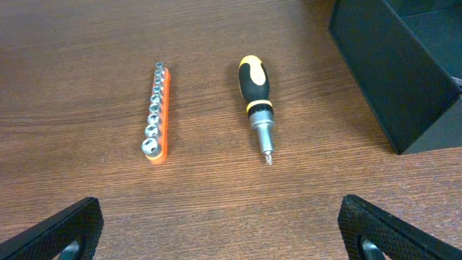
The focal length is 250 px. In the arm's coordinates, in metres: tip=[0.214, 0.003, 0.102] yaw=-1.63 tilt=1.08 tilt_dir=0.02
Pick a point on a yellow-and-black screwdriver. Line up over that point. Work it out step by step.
Yellow-and-black screwdriver: pixel (253, 77)
Where the gripper would land: (239, 254)
Gap right in the image ≈ 0.021 m
Gap up in the image ≈ 0.151 m
Image right, in the arm's axes = (cos(yaw), sin(yaw)) = (cos(-1.63), sin(-1.63)) = (-0.059, -0.998)
Image up, in the arm's axes = (-sin(yaw), cos(yaw)) = (0.998, -0.059)
Move = gap right * image right + gap up * image up = 0.021 * (-0.059, -0.998) + 0.151 * (0.998, -0.059) = (0.149, -0.030) m
Goal = tip + move = (0.214, 0.003) + (0.149, -0.030) = (0.363, -0.027) m
Length of the move = sqrt(0.149^2 + (-0.030)^2) = 0.152 m
Lined up to begin with (within 0.02 m)? 0.152 >= 0.02, so no
